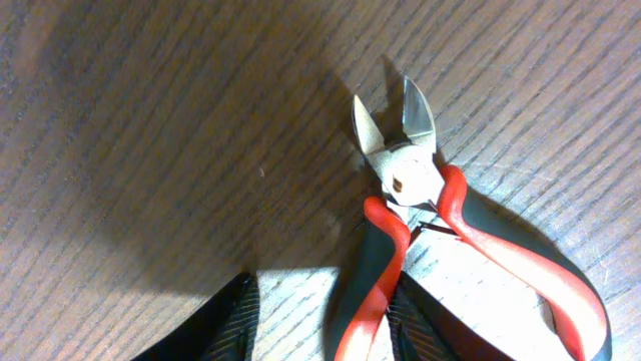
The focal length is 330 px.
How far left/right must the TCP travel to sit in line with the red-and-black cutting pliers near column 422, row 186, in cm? 2.6 cm right
